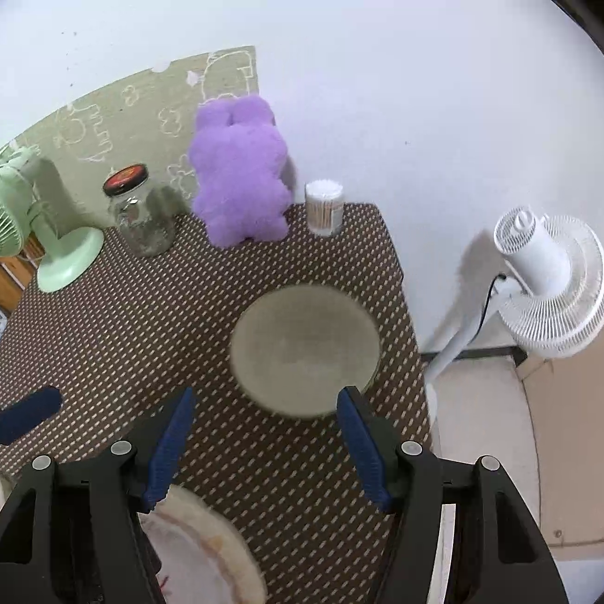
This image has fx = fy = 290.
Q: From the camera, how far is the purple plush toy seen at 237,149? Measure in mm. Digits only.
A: 322
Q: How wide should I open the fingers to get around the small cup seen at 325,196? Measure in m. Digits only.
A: 0.05
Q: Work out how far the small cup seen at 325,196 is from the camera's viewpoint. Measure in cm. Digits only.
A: 35
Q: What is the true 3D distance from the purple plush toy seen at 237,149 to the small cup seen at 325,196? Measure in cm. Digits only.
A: 13
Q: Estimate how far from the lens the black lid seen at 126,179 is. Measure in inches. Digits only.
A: 13
